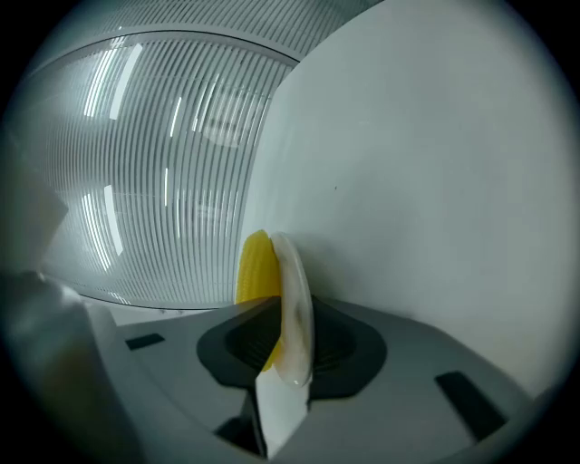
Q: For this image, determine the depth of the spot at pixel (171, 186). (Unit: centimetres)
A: It's about 32.6 cm away.
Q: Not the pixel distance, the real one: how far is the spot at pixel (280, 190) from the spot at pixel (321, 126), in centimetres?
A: Estimated: 10.3 cm.
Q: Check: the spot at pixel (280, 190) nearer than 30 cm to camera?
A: Yes.
